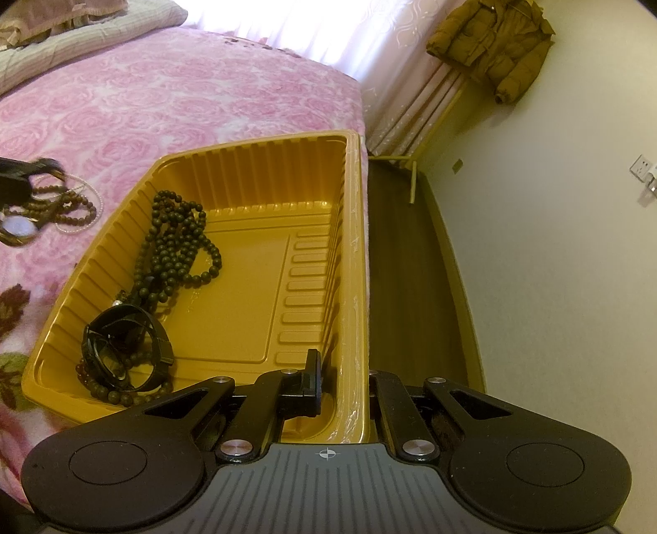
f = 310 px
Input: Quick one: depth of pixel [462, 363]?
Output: about 120 centimeters
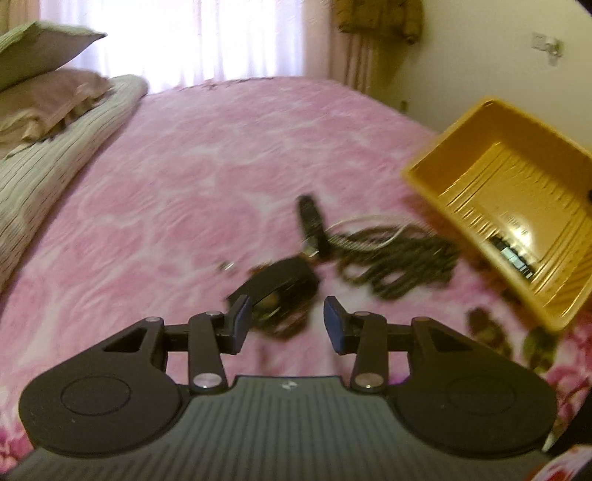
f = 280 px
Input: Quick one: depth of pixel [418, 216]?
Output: about 31 centimeters
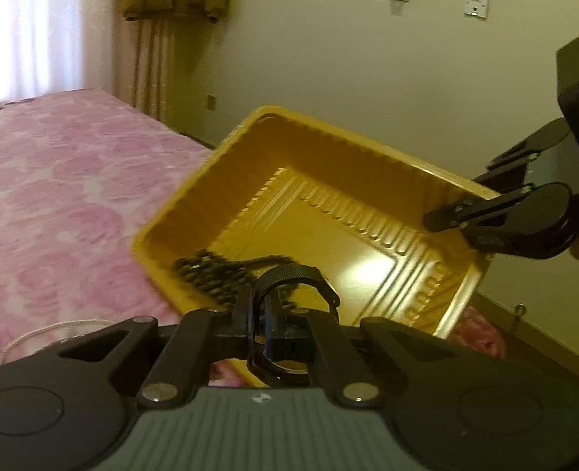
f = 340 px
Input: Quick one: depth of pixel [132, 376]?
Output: about 7 centimeters
